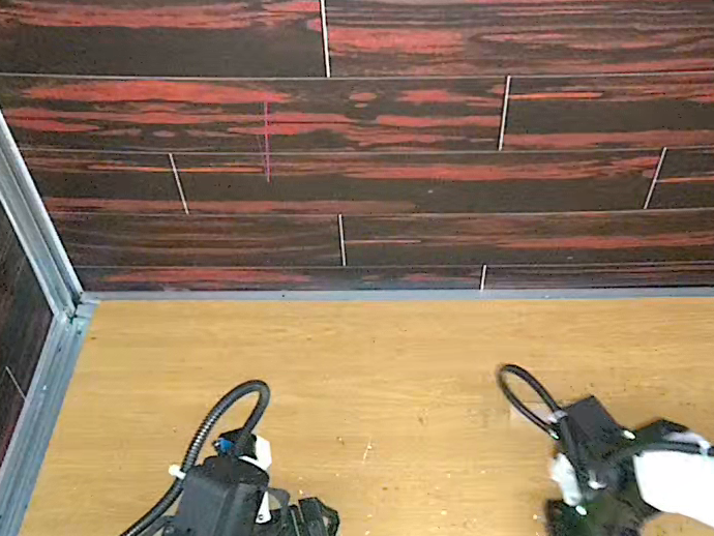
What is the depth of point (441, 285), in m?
1.240
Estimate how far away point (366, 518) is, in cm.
99.0
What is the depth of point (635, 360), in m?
1.150
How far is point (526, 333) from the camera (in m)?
1.175
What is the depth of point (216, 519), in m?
0.587
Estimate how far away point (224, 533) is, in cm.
60.5
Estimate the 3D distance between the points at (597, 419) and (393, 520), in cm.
33.3
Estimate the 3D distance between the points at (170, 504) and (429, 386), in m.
0.555
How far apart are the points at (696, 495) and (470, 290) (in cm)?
67.8
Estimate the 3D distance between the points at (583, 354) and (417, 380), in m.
0.258
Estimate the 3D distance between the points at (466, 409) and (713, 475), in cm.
49.7
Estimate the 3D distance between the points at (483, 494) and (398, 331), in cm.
30.7
